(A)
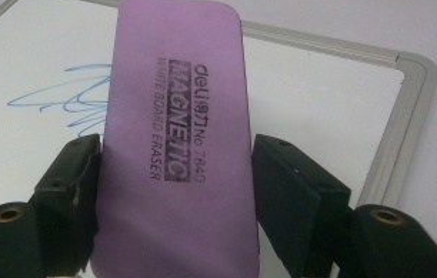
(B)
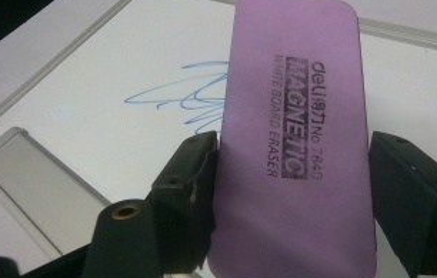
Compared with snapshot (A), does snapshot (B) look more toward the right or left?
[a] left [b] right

[a] left

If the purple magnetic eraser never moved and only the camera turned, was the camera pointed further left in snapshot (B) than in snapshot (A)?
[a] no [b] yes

[b] yes

